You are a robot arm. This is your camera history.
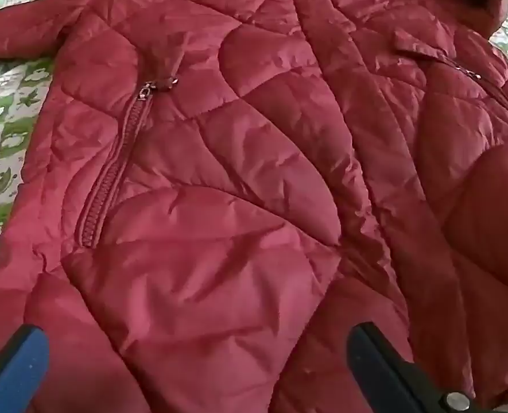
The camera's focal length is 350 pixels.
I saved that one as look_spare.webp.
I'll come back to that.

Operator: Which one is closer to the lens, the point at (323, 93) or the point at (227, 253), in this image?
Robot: The point at (227, 253), it seems.
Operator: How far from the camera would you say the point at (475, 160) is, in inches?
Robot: Its depth is about 8.9 inches.
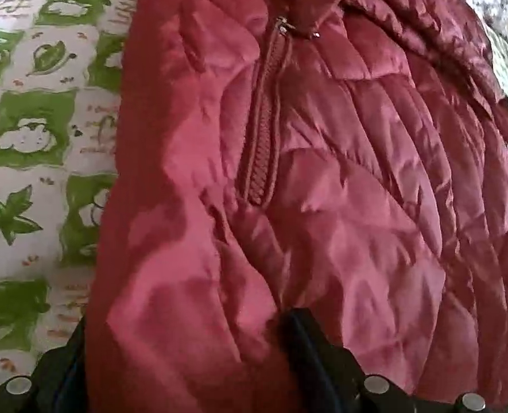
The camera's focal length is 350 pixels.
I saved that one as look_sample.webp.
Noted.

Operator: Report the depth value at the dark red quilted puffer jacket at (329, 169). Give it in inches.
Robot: The dark red quilted puffer jacket at (329, 169) sits about 6.7 inches away.
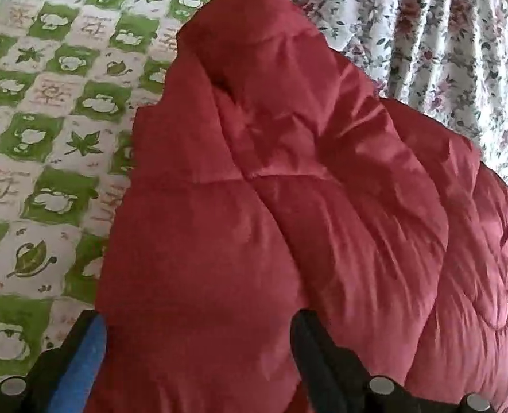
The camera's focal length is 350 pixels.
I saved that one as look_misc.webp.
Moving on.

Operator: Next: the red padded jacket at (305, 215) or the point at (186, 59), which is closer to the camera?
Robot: The red padded jacket at (305, 215) is in front.
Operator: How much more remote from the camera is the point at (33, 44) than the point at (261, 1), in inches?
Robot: It's 2.1 inches farther away.
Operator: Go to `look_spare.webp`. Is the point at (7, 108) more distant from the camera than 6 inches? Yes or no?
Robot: Yes.
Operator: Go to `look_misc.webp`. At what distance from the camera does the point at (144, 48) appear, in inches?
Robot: 12.0 inches from the camera.
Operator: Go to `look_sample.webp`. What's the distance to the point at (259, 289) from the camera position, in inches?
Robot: Somewhere near 4.2 inches.
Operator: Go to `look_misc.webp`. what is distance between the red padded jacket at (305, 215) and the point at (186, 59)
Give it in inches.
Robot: ~4.7 inches
